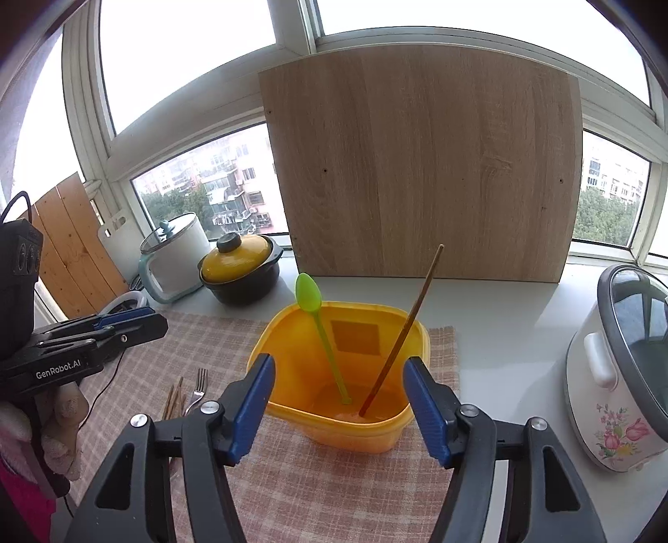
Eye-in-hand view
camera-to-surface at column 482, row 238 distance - 38.9 cm
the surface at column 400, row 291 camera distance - 45.0 cm
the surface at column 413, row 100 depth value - 29.1 cm
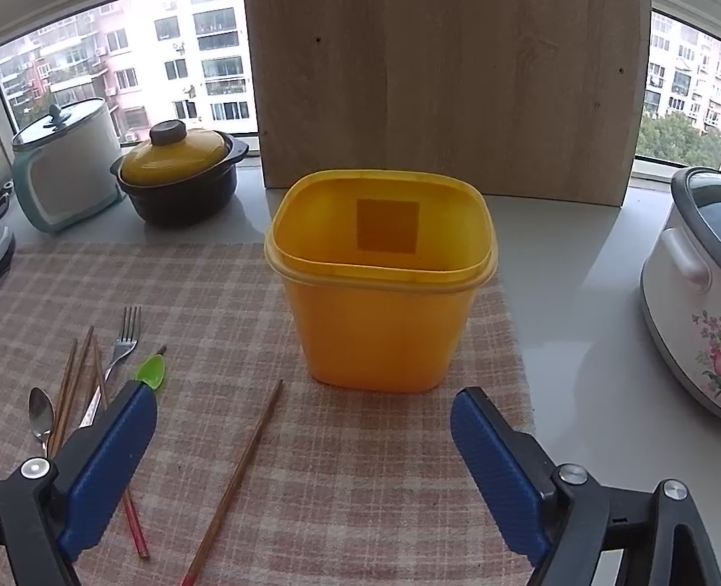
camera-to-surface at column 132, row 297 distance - 40.7 cm
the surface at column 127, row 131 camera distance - 63.7 cm
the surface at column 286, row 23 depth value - 42.1 cm
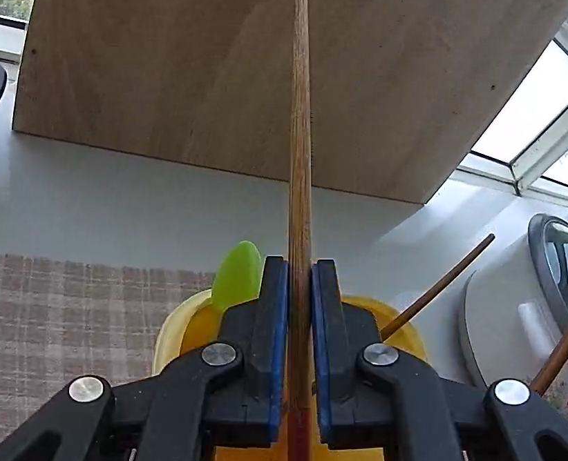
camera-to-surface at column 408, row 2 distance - 34.9 cm
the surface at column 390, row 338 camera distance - 23.8 cm
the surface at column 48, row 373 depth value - 24.4 cm
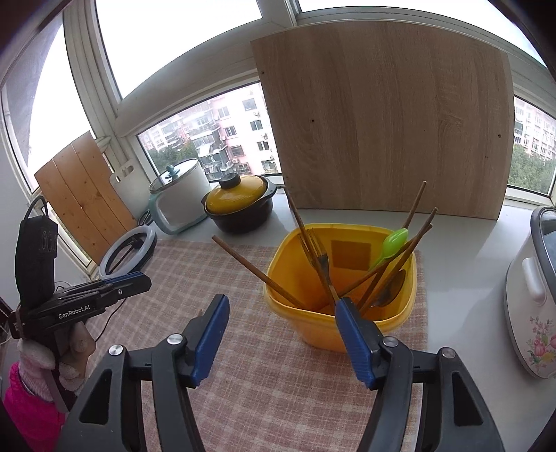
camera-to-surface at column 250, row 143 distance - 58.3 cm
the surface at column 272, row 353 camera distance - 28.6 cm
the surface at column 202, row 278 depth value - 43.0 cm
